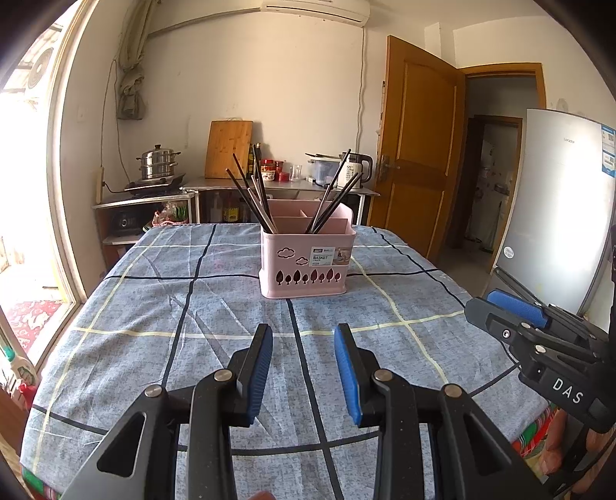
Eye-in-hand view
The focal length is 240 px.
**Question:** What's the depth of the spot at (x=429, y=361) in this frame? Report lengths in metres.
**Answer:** Around 0.27 m.

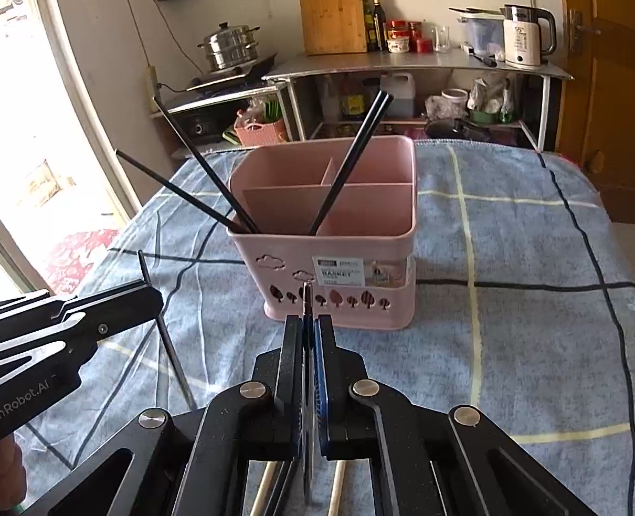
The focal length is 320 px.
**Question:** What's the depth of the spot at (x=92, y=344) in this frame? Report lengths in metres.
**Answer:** Around 0.11 m.

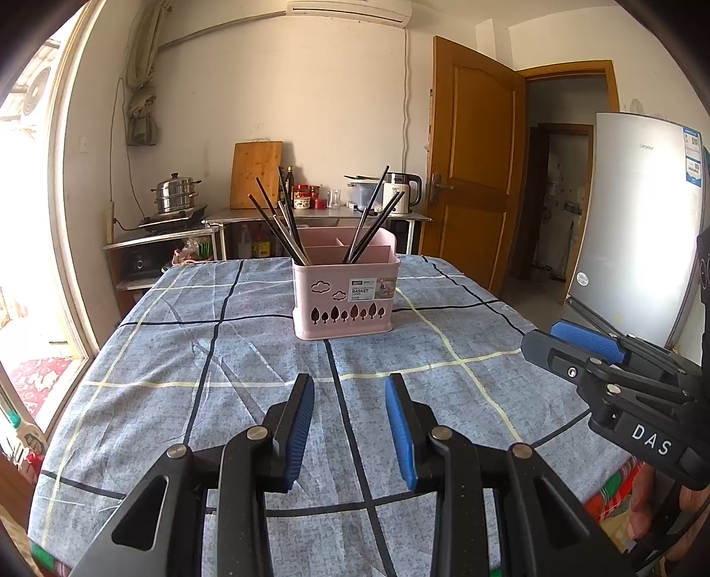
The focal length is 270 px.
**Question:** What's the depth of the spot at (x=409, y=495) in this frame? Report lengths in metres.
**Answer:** Around 0.19 m.

